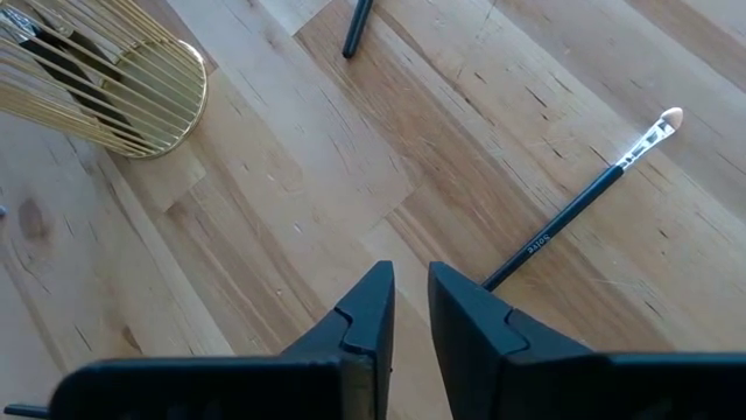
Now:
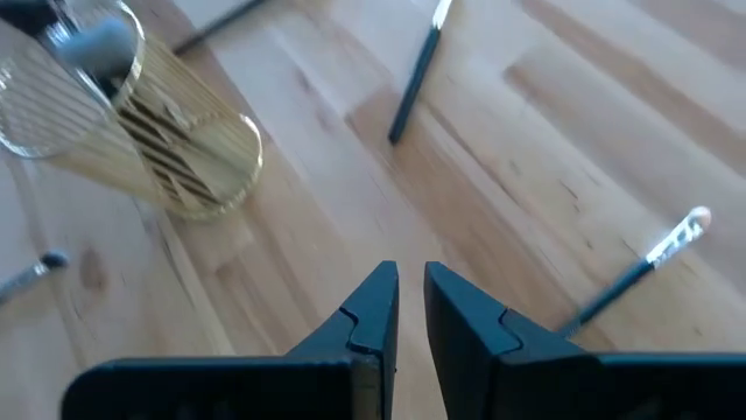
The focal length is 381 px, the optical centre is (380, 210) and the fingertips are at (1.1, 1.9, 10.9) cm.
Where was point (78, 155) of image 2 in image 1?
out of view
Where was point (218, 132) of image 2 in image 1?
[150, 63]
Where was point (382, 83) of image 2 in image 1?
out of view
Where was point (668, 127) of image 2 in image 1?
[644, 23]
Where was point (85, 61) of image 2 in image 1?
out of view
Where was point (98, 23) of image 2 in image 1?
out of view
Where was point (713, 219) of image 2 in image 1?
[686, 118]
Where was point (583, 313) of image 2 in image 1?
[551, 225]
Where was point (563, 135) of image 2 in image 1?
[531, 39]
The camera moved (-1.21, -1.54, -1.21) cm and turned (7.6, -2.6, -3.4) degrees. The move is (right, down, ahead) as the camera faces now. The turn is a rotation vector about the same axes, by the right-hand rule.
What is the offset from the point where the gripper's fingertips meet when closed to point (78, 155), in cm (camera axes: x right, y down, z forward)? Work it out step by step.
In image 1: out of view, so can't triangulate
Depth by eye ~ 15.8 cm
Right of the camera ~ -12.7 cm
Down from the camera ~ -2.3 cm
From the fingertips = (right, down, depth) - fingertips = (-12.7, -2.3, 15.8) - (1.1, 1.9, 10.9) = (-13.8, -4.2, 4.9) cm
Would the fingertips close on that exact spot? no
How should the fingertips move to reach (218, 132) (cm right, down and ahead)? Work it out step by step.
In image 1: (150, 63)
Lens distortion: small
Without the rotation = (150, 63) rotated by (-7.6, 2.6, 3.4) degrees = (189, 110)
Disparity in x = 189 - 218 = -29 px
Pixels from centre = 189 - 380 = -191 px
Depth = (focal length * move right - pixels from centre * move ahead) / disparity = (381 * (-1.21) - (-191) * (-1.21)) / (-29) = (-461.01 - 231.11) / (-29) = -692.12 / (-29) = 23.9 cm
Right of the camera = (x - centre x) * depth / focal length = (218 - 380) * 23.9 / 381 = -10.2 cm
Down from the camera = (y - centre y) * depth / focal length = (132 - 210) * 23.9 / 381 = -4.9 cm
From the fingertips = (right, down, depth) - fingertips = (-10.2, -4.9, 23.9) - (1.1, 1.9, 10.9) = (-11.3, -6.8, 13.0) cm
Would the fingertips close on that exact spot? no
